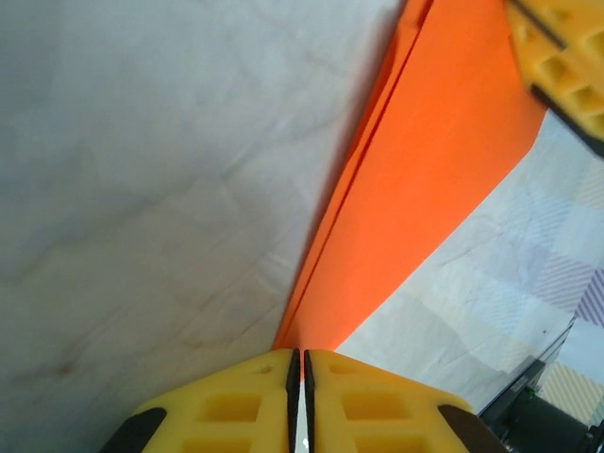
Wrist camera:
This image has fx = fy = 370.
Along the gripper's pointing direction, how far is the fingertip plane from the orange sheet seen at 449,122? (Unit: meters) 0.038 meters
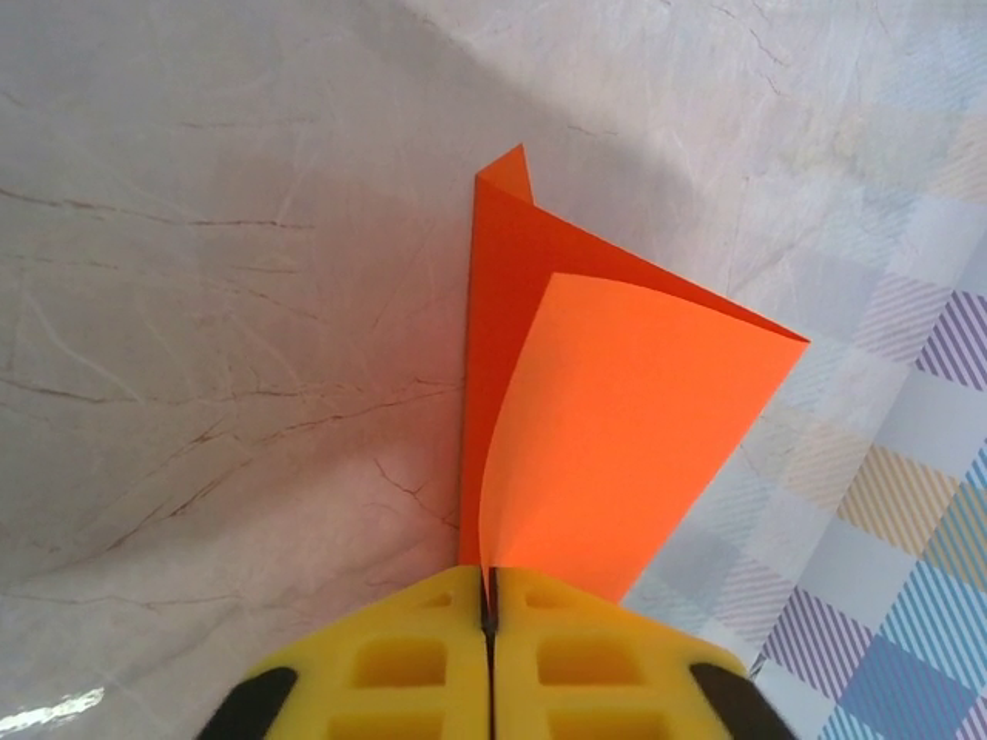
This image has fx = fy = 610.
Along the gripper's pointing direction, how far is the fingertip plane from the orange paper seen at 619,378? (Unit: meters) 0.043 meters
